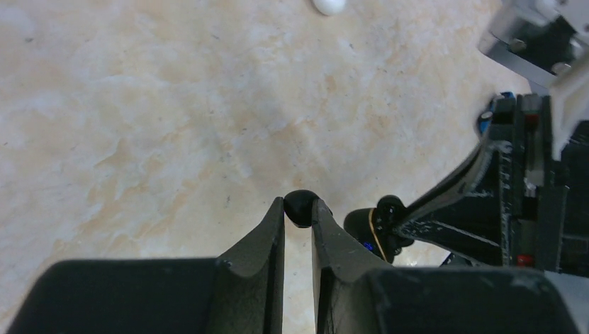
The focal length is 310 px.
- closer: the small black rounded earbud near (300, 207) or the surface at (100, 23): small black rounded earbud near (300, 207)
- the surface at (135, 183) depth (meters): 0.23
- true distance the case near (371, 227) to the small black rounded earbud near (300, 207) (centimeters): 11
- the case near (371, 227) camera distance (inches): 9
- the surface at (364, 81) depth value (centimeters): 35
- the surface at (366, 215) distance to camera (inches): 9
